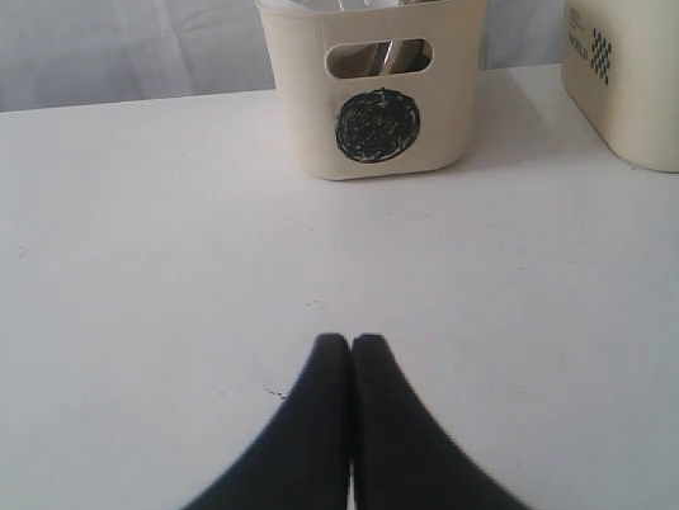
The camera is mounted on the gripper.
<question>I need to know which is nearer the camera, the circle bin located at (376,89) or the surface at (123,199). Return JSON.</question>
<answer>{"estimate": "circle bin located at (376,89)"}</answer>
<question>Where along the depth axis is the surface at (201,264), counting from the camera in millimetres? Return JSON.</question>
<answer>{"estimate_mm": 448}</answer>
<question>How far is the surface at (50,499) from where the picture was taken in millimetres? Return JSON.</question>
<answer>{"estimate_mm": 305}</answer>
<question>How much is the distance from the circle bin located at (376,89) to the triangle bin located at (661,51) in millimetres? Return JSON.</question>
<answer>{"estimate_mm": 198}</answer>
<question>Report the depth value at the triangle bin located at (661,51). I need it in millimetres. Return JSON.</question>
<answer>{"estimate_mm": 426}</answer>
